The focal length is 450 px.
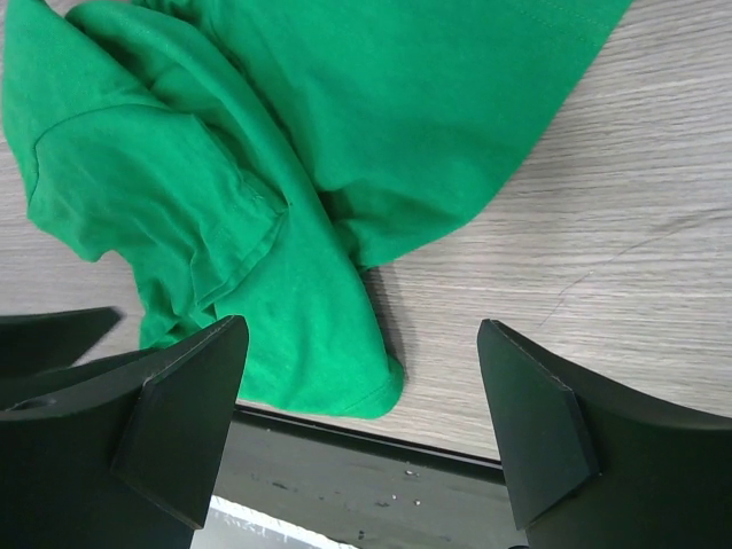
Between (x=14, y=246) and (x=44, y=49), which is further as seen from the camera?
(x=14, y=246)

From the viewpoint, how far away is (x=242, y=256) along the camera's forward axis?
10.12 inches

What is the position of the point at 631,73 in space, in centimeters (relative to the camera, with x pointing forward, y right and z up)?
(16.6, 10.0, 7.5)

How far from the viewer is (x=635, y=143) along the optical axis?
17.4 cm

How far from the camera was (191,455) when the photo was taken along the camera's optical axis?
105mm

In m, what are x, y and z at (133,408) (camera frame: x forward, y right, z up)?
(0.079, -0.041, -0.024)

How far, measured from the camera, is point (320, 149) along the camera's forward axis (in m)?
0.224

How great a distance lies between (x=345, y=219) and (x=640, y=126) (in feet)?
0.449

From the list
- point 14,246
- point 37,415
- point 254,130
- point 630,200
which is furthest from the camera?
point 14,246

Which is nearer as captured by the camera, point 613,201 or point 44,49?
point 613,201

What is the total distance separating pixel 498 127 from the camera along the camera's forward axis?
0.634ft

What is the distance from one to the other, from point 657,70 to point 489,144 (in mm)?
66

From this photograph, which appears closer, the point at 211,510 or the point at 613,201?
the point at 613,201

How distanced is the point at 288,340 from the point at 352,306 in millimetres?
50

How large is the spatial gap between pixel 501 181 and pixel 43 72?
24.1 cm

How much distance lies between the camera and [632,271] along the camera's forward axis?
0.634ft

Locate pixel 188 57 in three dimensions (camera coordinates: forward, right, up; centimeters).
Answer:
(21.3, -8.5, 10.4)

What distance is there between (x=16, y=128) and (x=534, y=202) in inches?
11.50

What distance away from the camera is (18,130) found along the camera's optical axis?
0.261m

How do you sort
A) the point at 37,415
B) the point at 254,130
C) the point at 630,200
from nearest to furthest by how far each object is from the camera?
1. the point at 37,415
2. the point at 630,200
3. the point at 254,130

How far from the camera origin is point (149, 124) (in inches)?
8.95

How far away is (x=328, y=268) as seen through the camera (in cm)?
23.6

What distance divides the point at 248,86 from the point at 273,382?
17.5 centimetres
